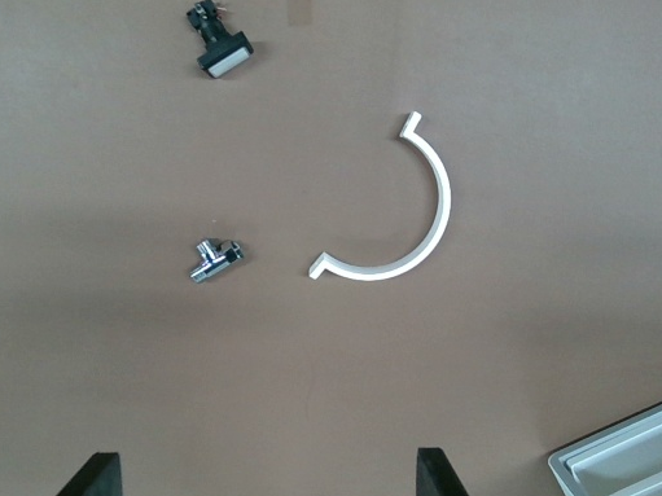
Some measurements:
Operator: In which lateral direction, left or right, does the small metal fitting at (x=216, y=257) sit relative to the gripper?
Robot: left
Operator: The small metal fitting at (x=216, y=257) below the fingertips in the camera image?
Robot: no
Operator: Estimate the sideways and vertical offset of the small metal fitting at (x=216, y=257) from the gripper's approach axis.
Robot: left by 8.0 cm, up by 4.7 cm
